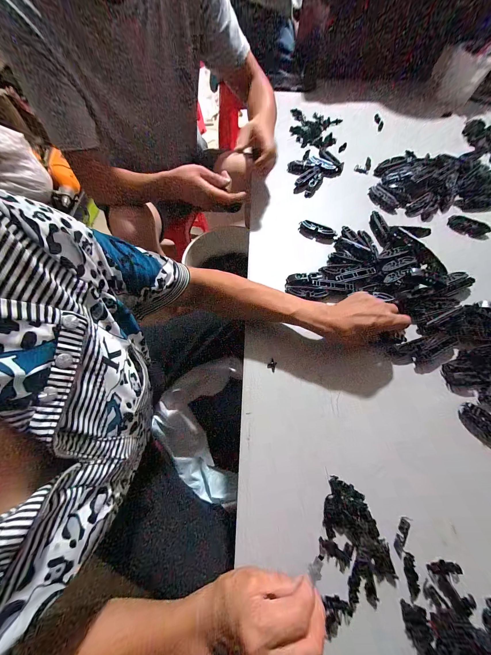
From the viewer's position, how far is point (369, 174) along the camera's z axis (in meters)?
0.588

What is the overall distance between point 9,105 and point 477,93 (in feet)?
6.331

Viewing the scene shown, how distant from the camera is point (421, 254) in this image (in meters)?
0.427

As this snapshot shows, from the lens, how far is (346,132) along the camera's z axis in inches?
25.55

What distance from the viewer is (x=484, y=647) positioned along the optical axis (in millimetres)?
236

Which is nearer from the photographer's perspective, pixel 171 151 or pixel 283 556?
pixel 283 556

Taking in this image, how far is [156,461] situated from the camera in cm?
45.5

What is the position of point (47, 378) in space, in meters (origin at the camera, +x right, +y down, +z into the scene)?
(-0.147, 0.038, 0.168)

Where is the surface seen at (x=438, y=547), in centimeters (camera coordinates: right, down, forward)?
(23.5, 26.7, 27.5)

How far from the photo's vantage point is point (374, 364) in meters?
0.373

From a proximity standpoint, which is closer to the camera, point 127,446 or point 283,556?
point 127,446

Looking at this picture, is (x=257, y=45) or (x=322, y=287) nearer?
(x=322, y=287)

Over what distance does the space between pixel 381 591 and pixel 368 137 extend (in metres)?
0.929

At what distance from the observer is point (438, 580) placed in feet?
0.859

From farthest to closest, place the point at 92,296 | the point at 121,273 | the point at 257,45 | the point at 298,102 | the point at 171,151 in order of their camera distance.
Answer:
the point at 257,45 > the point at 171,151 > the point at 298,102 > the point at 121,273 > the point at 92,296

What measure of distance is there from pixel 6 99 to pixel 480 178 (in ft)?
6.008

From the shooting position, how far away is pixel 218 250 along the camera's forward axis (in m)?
0.889

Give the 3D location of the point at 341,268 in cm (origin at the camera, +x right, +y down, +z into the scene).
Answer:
(18.5, -11.3, 43.6)

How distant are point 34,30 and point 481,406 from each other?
38.28 inches

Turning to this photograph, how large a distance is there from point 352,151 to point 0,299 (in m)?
0.802

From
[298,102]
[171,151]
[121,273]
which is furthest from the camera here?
[171,151]

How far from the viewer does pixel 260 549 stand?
0.276m

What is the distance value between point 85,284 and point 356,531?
0.410 m
